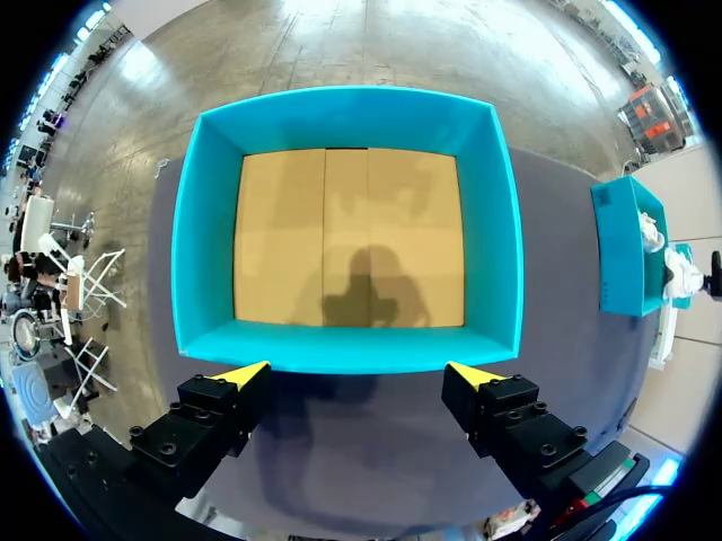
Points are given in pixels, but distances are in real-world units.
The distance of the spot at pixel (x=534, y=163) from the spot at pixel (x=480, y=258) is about 11.1 in.
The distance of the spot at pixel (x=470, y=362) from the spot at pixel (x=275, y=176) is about 14.4 in.
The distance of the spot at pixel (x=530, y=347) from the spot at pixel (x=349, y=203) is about 16.1 in.
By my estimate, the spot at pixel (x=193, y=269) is 9.3 in from the camera.
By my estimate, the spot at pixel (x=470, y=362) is 8.0 in from the camera.
